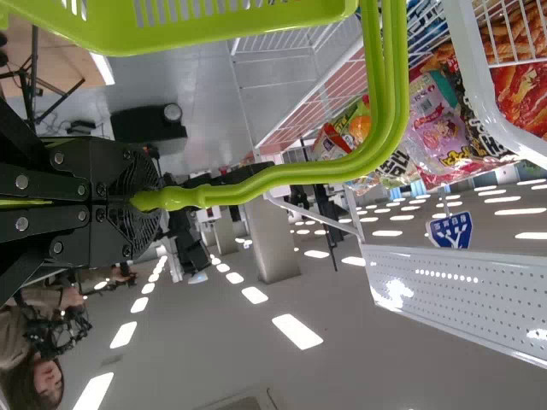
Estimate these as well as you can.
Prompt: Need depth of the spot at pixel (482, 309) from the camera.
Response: 638 mm.

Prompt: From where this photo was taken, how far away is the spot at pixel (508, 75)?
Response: 424 mm.

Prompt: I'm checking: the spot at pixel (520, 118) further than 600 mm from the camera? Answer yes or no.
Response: No.

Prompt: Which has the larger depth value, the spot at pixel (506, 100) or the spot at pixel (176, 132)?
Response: The spot at pixel (176, 132).

